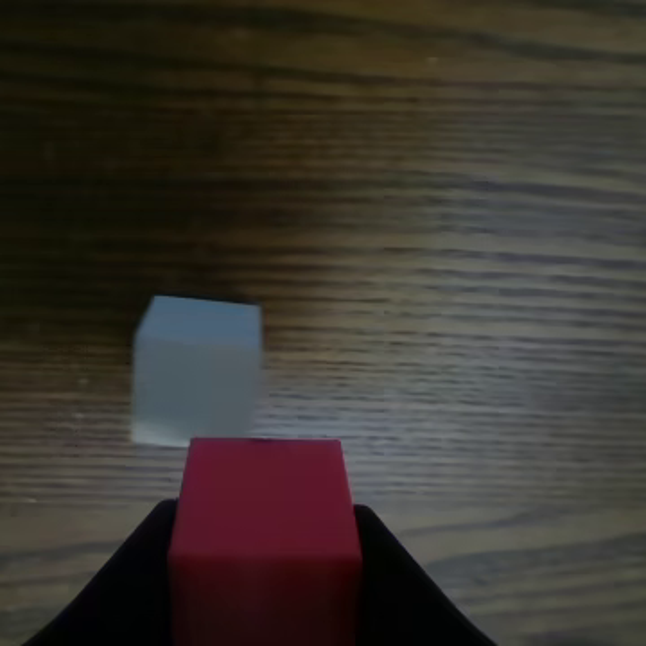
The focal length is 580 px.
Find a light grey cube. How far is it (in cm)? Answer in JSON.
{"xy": [200, 334], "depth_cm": 12.7}
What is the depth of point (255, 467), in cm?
9.4
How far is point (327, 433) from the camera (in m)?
0.16
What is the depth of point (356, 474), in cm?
16.1
